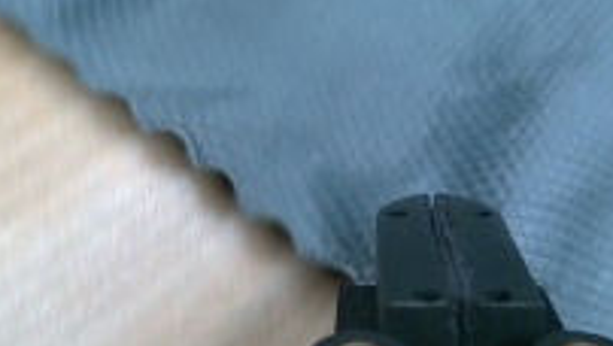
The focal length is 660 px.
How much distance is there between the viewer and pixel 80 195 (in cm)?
13.0

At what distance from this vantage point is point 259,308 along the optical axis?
0.122 m

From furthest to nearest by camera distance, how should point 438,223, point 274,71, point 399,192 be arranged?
point 274,71, point 399,192, point 438,223

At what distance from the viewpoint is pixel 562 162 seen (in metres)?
0.123

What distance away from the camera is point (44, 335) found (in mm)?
117

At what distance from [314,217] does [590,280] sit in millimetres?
49

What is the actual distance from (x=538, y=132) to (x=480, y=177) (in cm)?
1.8

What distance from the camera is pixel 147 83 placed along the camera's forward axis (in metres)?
0.142

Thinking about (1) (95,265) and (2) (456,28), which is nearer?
(1) (95,265)

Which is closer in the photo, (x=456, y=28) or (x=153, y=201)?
(x=153, y=201)

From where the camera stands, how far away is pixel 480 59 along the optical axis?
14.6 centimetres

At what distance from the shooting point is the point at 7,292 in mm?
120

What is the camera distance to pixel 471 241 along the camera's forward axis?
89 mm

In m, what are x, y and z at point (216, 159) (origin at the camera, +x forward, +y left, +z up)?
(0.133, 0.017, 0.003)

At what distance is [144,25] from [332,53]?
41 millimetres

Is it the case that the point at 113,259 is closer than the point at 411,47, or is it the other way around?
the point at 113,259

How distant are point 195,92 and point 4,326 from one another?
57mm

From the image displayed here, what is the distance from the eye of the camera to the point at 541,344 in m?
0.071

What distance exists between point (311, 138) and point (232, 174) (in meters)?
0.018

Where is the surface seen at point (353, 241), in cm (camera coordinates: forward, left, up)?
(11.0, -0.8, -1.2)

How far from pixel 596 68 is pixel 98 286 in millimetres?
114

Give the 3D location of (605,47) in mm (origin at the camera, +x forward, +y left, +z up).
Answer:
(150, -70, 30)

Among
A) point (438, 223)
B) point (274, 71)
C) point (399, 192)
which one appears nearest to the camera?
point (438, 223)
